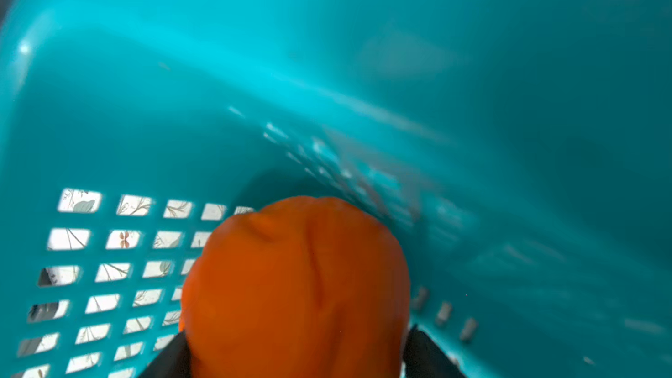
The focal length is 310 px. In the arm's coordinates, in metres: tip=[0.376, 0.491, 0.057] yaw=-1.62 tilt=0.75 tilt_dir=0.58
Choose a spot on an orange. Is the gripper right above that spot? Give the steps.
Orange: at (297, 285)
Spot straight below the gripper: (306, 348)
Gap right in the image ≈ 0.008 m (measured parallel to the ground, though from here the point appears left of the landing spot)
Gap up in the image ≈ 0.021 m
Image right, in the arm's axes = (cos(yaw), sin(yaw)) = (cos(-1.62), sin(-1.62)) = (-0.049, -0.999)
Image up, in the arm's axes = (-sin(yaw), cos(yaw)) = (0.999, -0.049)
Move = gap right × image right + gap up × image up = 0.008 × (-0.049, -0.999) + 0.021 × (0.999, -0.049) = (0.021, -0.009) m
New position = tip + move = (0.376, 0.491) + (0.021, -0.009) = (0.397, 0.482) m
Distance to move = √(0.021² + (-0.009)²) = 0.023 m
Lined up (within 0.02 m)? 0.023 ≥ 0.02, so no
